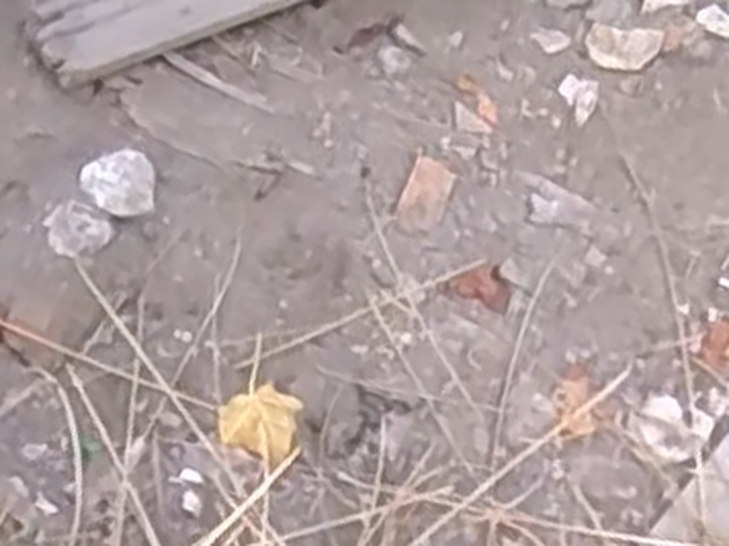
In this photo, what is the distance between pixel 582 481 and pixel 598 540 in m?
0.048

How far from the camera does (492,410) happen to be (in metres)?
1.029

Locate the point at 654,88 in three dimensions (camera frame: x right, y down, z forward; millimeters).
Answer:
(278, -177, 1245)

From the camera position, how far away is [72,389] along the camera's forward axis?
1002 millimetres

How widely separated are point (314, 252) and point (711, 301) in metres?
0.344

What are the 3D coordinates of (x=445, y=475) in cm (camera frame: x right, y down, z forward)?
(6.2, 15.4, 99.6)

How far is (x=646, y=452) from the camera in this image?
102.3 cm

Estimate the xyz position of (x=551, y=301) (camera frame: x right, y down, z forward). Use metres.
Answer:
(0.157, 0.024, 1.095)

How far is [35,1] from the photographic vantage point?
114.2cm

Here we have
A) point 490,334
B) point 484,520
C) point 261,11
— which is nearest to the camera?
point 484,520

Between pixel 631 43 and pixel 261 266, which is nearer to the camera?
pixel 261 266

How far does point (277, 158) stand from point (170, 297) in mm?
165

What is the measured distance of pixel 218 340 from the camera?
3.399 feet

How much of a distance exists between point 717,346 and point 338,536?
36.7 centimetres

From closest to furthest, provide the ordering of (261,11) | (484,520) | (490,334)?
(484,520)
(490,334)
(261,11)

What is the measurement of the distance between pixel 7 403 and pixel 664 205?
59.4cm

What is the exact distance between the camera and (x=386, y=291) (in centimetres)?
107.5

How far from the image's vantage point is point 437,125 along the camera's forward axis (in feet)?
3.855

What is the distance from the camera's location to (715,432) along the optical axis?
104.2 centimetres

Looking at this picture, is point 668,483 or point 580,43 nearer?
point 668,483

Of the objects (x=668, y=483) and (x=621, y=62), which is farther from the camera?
(x=621, y=62)

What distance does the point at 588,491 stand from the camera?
3.270 ft

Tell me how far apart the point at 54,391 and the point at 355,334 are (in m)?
0.241
